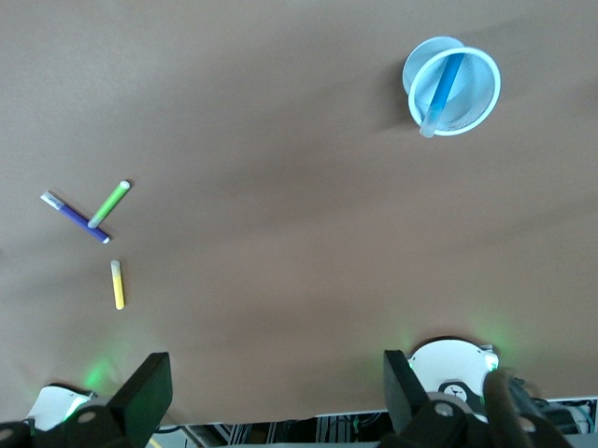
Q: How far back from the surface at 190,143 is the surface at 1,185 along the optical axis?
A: 0.093 m
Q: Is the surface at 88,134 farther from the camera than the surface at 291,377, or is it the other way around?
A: the surface at 291,377
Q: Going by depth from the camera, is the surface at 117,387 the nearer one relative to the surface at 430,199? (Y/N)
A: N
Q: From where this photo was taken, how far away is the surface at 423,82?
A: 0.452 m
